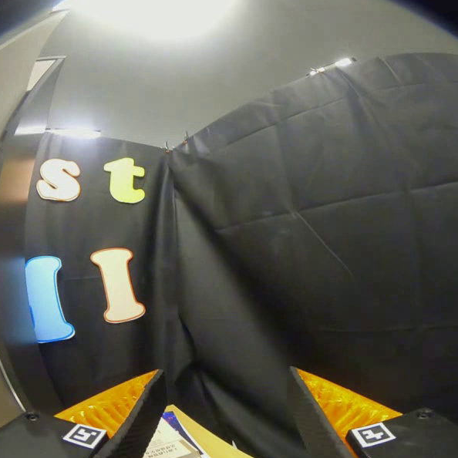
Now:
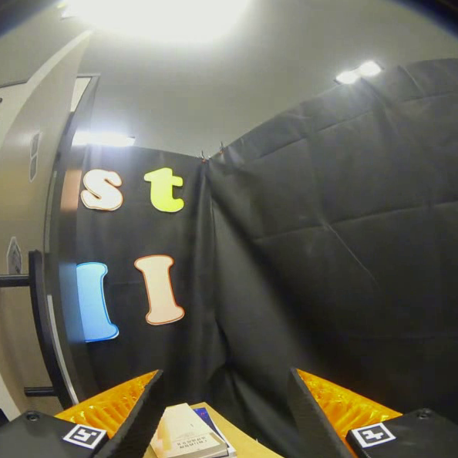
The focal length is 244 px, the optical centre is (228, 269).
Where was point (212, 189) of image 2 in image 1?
[175, 179]
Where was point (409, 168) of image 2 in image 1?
[385, 154]
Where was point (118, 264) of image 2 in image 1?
[73, 258]
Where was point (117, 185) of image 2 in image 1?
[75, 175]
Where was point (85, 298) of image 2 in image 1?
[36, 295]
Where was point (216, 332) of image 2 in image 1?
[180, 330]
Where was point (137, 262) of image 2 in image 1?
[94, 256]
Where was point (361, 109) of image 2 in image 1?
[334, 97]
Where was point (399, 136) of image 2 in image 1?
[374, 122]
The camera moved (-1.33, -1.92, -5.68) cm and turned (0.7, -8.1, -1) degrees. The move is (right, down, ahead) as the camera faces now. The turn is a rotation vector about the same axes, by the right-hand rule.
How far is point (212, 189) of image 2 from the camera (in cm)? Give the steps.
Match in image 1: (175, 179)
Lens distortion: too large to triangulate
Depth by eye ≈ 117.3 cm
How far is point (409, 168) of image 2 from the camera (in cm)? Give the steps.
Match in image 1: (385, 154)
Lens distortion: too large to triangulate
Depth by eye ≈ 47.7 cm
